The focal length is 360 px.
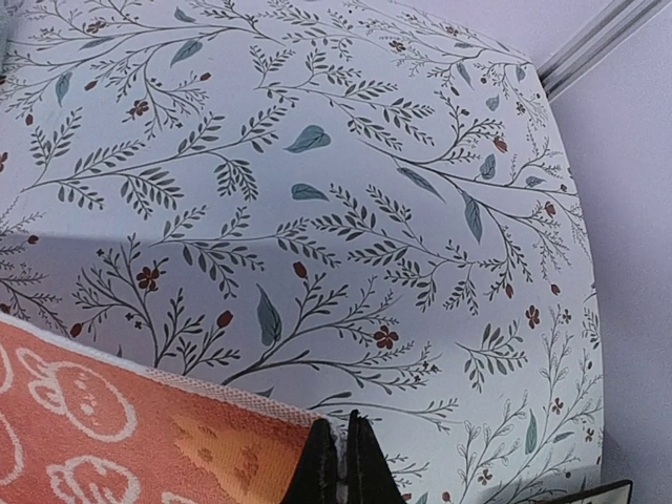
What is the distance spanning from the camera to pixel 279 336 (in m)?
0.19

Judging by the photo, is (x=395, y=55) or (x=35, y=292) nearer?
(x=35, y=292)

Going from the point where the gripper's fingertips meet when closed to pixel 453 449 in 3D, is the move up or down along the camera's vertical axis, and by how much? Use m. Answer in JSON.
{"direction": "down", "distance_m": 0.076}

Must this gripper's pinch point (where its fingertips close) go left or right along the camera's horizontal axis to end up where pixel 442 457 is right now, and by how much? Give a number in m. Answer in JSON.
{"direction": "right", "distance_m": 0.065}

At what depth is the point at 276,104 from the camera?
227 millimetres

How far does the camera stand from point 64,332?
0.493ft

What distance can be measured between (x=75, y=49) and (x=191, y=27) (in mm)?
95

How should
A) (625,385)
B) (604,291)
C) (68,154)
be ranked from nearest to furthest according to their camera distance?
(68,154) < (625,385) < (604,291)

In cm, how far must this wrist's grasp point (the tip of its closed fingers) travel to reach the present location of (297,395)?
9.4

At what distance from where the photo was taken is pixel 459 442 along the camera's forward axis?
0.20m

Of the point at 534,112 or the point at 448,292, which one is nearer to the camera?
the point at 448,292

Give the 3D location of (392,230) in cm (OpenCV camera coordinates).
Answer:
(3.5, -1.2, 22.5)

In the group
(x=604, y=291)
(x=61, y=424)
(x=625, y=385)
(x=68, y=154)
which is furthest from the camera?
(x=604, y=291)

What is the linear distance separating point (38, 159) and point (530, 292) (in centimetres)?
36.1

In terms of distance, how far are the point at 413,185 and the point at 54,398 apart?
26.8 cm

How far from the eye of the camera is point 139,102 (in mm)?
198

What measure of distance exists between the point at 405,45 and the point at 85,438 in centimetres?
38.2

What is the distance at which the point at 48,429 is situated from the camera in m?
0.14

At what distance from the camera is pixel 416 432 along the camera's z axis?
0.633ft

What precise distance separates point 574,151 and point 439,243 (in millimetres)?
271

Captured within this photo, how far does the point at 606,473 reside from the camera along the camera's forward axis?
0.25 metres

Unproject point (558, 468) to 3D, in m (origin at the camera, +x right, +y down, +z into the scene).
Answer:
(0.179, 0.178, 0.215)

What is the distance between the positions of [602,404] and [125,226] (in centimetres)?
40.1

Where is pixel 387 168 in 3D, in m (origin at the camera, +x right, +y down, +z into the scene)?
(0.034, -0.055, 0.238)

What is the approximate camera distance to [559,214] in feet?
0.94

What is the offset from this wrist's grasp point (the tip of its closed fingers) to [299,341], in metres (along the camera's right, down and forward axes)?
(-0.022, -0.002, 0.096)

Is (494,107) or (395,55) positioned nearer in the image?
(395,55)
